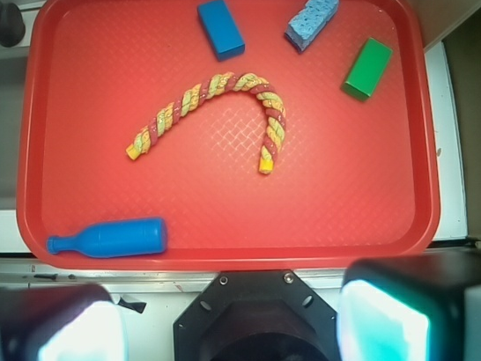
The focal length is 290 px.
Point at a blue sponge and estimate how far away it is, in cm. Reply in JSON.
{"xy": [313, 18], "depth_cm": 28.8}
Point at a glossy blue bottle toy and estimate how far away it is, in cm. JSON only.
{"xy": [113, 239], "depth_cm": 25.4}
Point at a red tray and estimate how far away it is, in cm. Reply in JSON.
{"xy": [231, 256], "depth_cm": 27.1}
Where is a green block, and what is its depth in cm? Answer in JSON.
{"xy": [367, 69], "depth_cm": 28.9}
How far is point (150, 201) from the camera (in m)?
0.286
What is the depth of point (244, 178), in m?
0.289
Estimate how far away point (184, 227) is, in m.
0.284
